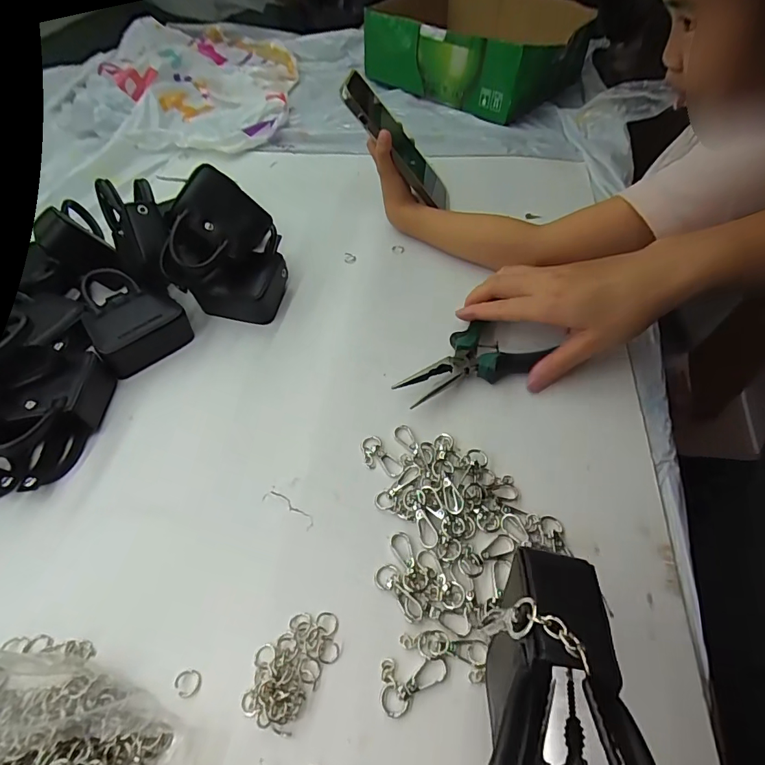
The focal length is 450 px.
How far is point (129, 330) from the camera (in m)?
0.390
